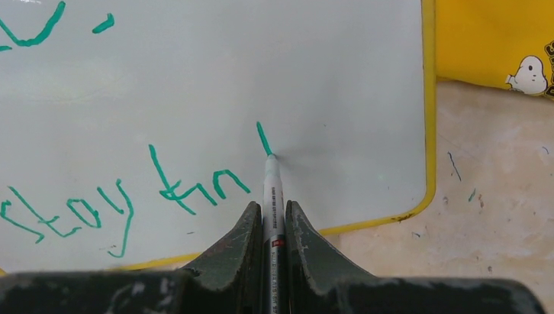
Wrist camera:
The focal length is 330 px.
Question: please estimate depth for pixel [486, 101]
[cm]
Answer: Pixel [486, 101] appears at a camera distance of 26.3 centimetres.

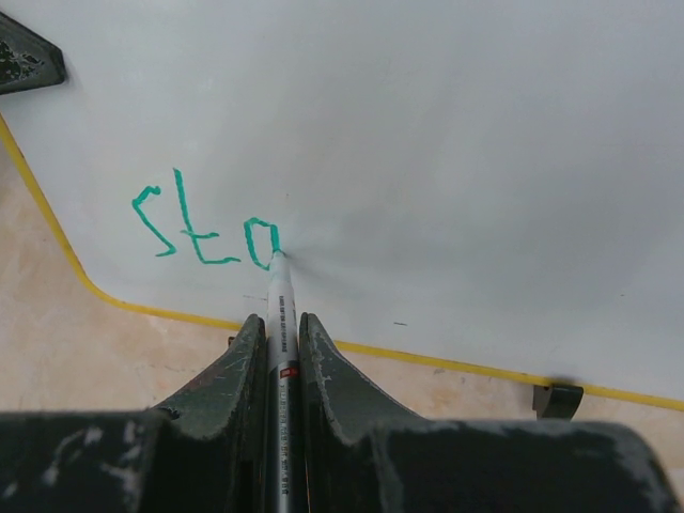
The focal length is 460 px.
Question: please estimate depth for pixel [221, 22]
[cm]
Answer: Pixel [221, 22] appears at a camera distance of 13.7 centimetres.

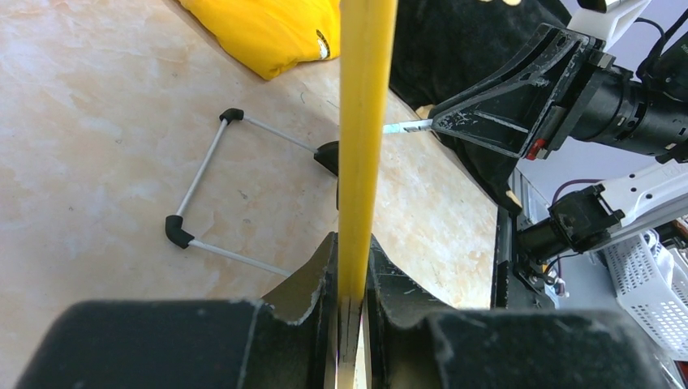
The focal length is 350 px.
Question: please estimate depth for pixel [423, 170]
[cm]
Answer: Pixel [423, 170] appears at a camera distance of 53.9 centimetres.

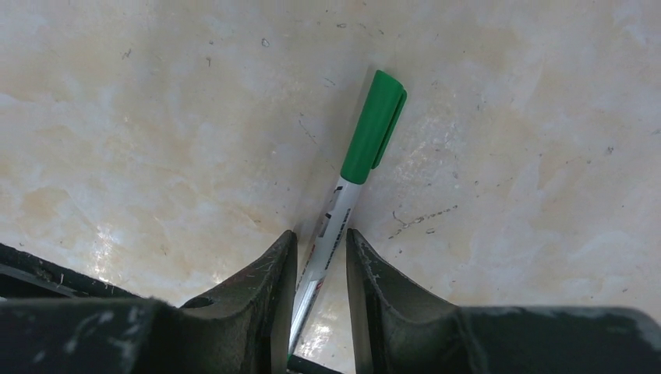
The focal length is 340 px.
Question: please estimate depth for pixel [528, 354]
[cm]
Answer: Pixel [528, 354] appears at a camera distance of 3.0 centimetres.

